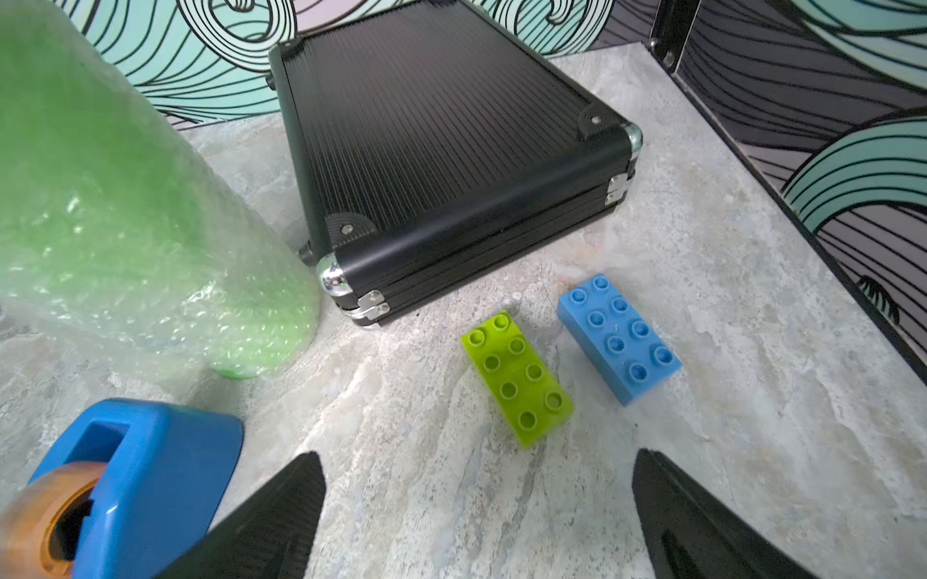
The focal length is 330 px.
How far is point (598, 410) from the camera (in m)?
0.18
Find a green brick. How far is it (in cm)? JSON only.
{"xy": [516, 376], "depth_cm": 17.7}
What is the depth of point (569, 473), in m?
0.17
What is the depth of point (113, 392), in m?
0.22
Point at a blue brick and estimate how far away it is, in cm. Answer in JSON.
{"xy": [619, 338], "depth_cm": 17.8}
